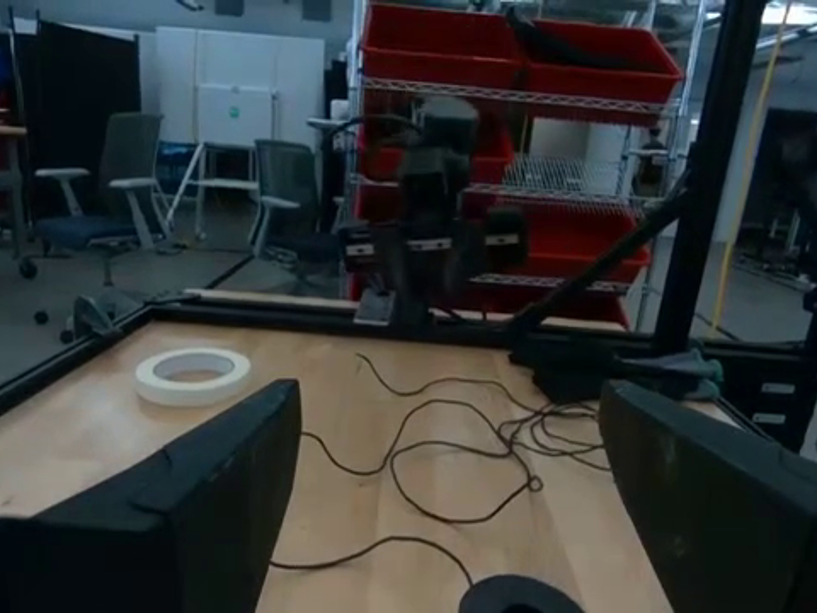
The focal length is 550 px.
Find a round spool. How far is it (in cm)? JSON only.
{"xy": [160, 390], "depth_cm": 52.4}
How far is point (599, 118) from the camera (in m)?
1.81
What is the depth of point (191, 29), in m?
4.31
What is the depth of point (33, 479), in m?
0.40
